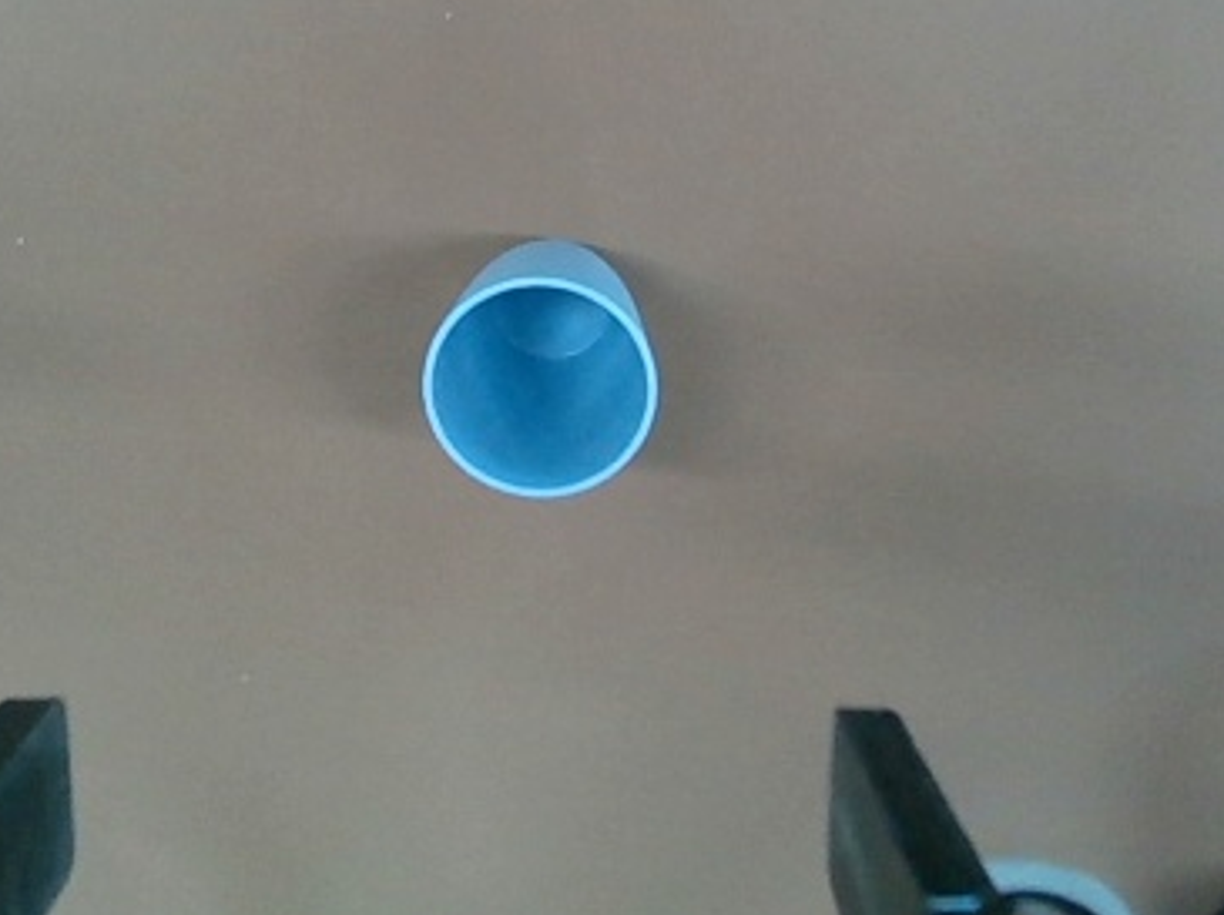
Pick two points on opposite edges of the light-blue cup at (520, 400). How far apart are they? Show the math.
True size: about 8.4 cm
Endpoints: (457, 464), (628, 293)
Apparent size = sqrt((628 - 457)^2 + (464 - 293)^2) = 242 px
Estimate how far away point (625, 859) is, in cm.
60.7
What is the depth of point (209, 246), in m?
0.536
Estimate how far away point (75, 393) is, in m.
0.557
